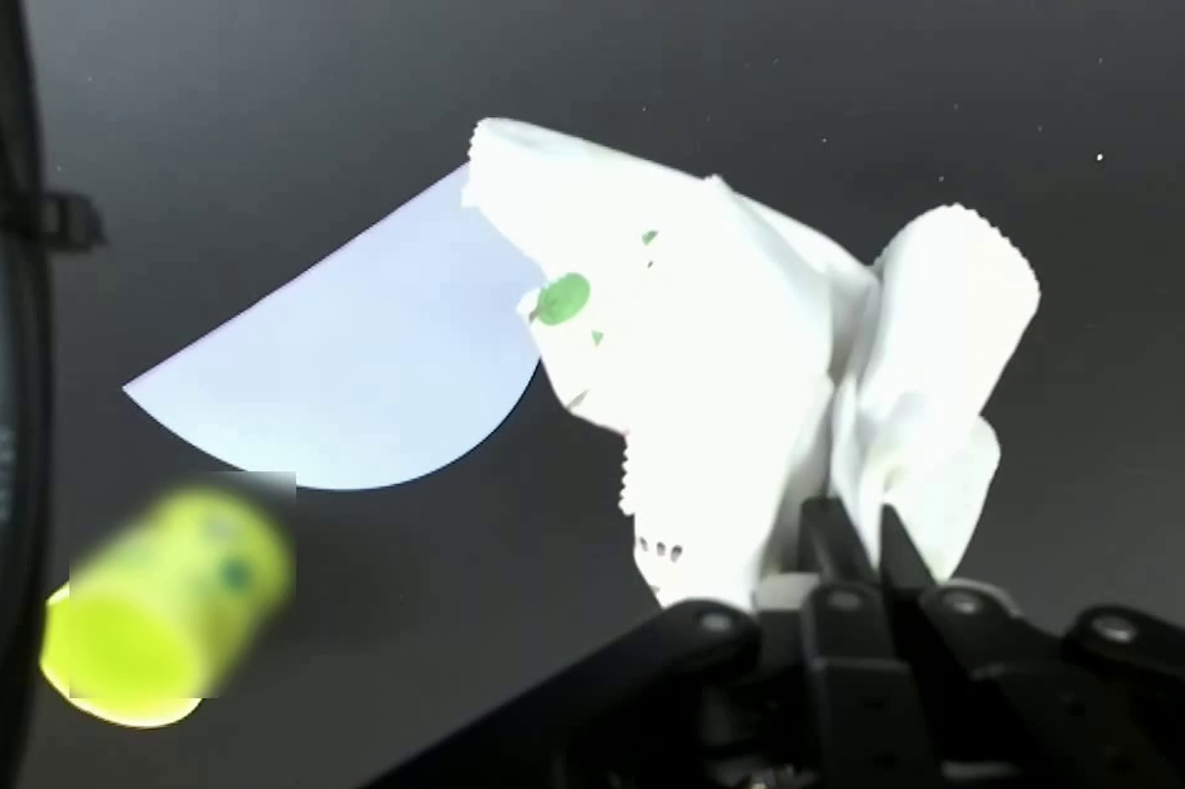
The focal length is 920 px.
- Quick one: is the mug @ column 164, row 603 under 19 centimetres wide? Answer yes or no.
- yes
